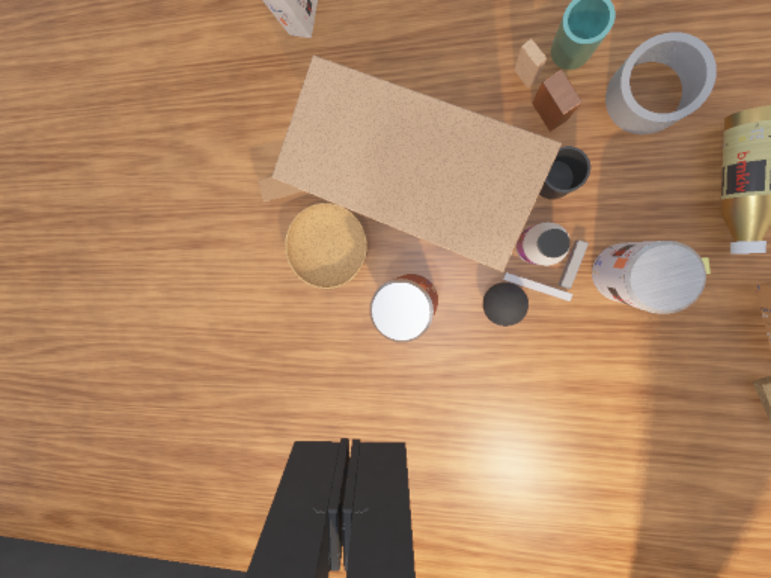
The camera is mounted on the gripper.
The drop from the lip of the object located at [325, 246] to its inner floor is 3 centimetres.
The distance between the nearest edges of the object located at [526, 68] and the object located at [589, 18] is 3 centimetres.
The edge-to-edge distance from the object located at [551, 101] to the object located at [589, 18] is 3 centimetres.
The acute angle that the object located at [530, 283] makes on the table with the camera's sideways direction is 18°.
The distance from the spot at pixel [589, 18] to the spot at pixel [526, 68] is 9 centimetres.
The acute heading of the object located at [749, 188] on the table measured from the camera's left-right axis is 88°.
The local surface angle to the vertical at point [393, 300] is 90°.
